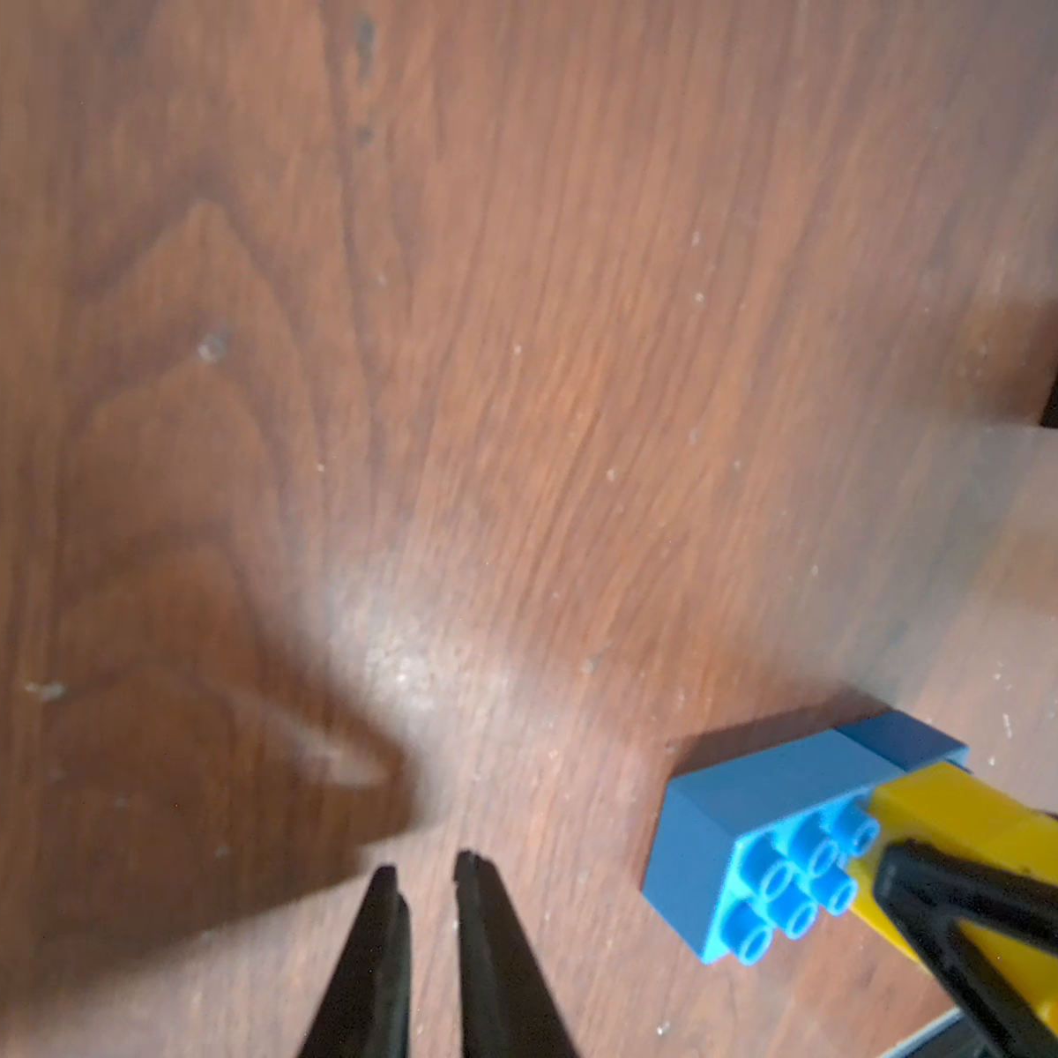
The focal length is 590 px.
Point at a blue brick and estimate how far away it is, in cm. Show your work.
Position in the image: (766, 821)
Edges: (713, 961), (800, 740)
Size in the image = sqrt((800 - 713)**2 + (961 - 740)**2) = 238 px
Physical size ~ 5.4 cm
Depth = focal length * physical size / size in the image = 590 * 5.4 / 238 = 13.4 cm
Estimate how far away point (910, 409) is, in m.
0.13
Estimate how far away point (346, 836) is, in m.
0.10
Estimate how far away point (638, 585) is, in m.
0.11
